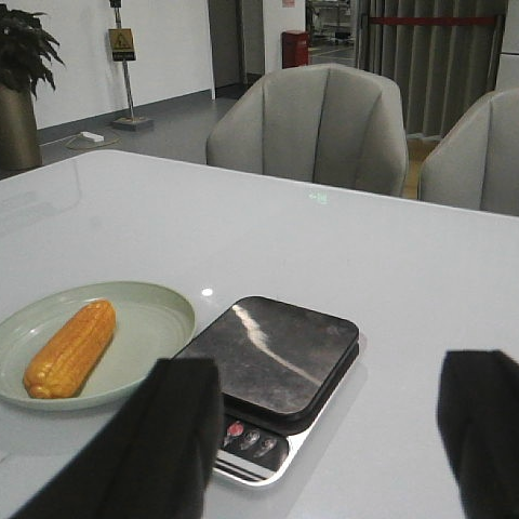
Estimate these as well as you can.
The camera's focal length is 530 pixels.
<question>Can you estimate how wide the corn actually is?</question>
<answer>4.5 cm</answer>
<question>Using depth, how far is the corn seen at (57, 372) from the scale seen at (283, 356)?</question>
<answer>19.0 cm</answer>
